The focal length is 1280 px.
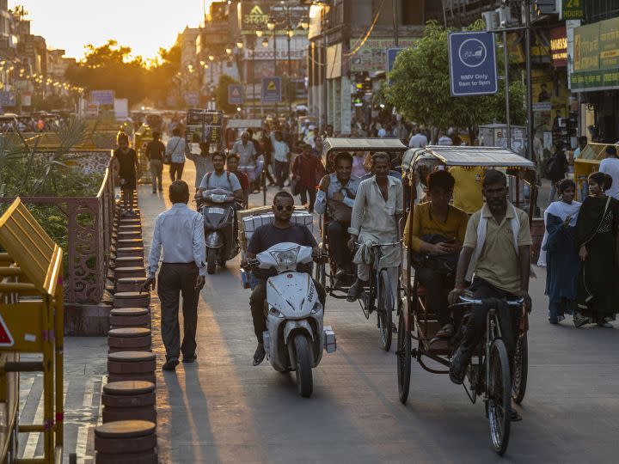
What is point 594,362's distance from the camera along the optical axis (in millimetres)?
11222

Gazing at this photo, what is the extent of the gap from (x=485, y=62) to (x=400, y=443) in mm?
15994

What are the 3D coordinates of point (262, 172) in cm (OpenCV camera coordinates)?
(-110, -140, 3010)

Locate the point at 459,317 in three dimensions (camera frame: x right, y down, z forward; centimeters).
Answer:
(106, 60, 900)

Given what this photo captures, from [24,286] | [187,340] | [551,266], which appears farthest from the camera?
[551,266]

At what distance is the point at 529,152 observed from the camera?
24922 millimetres

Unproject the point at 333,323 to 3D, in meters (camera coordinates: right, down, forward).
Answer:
(0.25, 0.98, 13.70)

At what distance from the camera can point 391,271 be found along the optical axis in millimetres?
11888

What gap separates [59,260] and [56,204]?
6.69m

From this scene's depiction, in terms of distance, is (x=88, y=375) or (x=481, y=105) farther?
(x=481, y=105)

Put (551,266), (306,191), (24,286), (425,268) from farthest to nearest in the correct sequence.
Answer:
(306,191), (551,266), (425,268), (24,286)

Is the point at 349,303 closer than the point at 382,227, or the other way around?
the point at 382,227

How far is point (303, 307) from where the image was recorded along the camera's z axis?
976 centimetres

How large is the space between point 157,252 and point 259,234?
0.89 meters

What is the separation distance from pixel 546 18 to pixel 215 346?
2859 centimetres

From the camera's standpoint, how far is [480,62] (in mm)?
23411

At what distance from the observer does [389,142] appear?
15.7 meters

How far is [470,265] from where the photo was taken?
8595 millimetres

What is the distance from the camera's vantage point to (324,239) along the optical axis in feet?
46.0

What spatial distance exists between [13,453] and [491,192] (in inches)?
139

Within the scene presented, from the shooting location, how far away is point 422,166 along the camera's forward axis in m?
11.1

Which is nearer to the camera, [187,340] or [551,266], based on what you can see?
[187,340]

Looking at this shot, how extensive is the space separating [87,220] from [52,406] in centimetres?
1084
